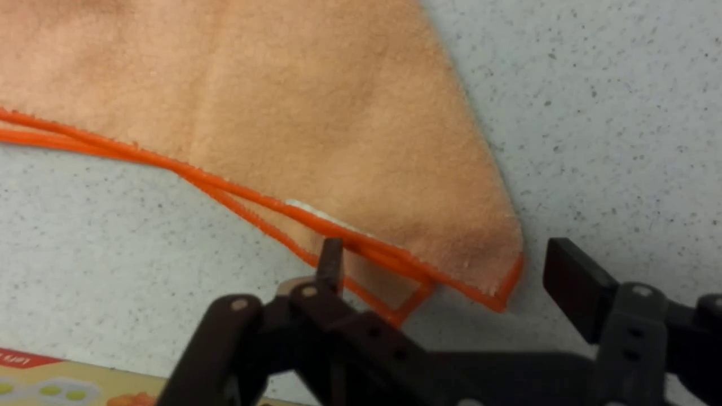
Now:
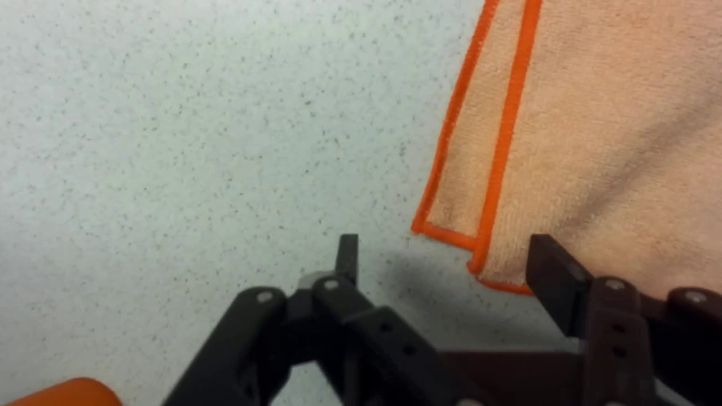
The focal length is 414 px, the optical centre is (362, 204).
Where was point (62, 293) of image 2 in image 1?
out of view
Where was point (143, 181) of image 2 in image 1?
out of view
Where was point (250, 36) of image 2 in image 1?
out of view
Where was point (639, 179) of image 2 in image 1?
out of view
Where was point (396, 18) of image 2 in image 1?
out of view
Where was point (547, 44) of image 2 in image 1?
out of view
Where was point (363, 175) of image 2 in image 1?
out of view
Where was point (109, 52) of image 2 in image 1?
out of view
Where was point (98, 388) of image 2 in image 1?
out of view
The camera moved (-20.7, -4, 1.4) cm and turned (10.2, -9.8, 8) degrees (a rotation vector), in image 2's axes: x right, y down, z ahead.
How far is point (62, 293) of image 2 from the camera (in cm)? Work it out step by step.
Match in image 1: out of view, so can't triangulate
Depth by eye ≈ 24.0 cm
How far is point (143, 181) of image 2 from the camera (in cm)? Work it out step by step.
Match in image 1: out of view, so can't triangulate
Depth by eye ≈ 21.9 cm
